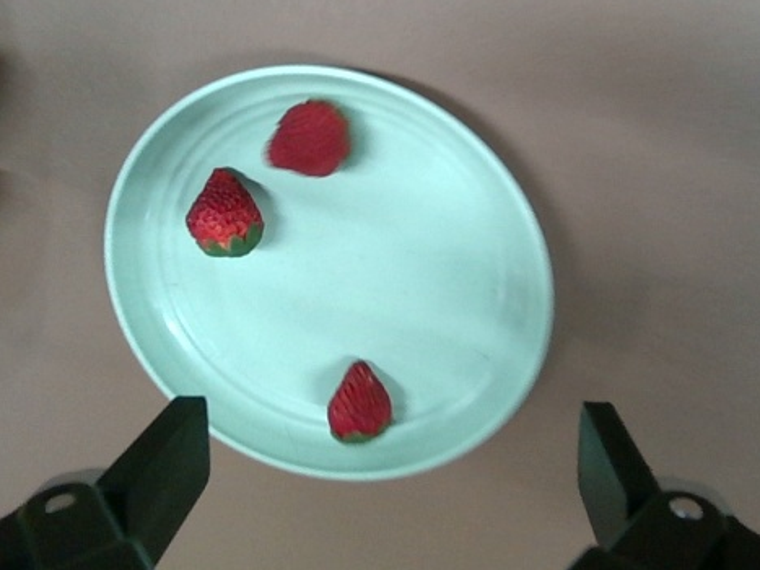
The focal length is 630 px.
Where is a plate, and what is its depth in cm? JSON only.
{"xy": [462, 339], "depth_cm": 29.7}
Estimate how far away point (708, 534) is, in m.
0.098
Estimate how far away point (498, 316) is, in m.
0.284
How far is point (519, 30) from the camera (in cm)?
25.4
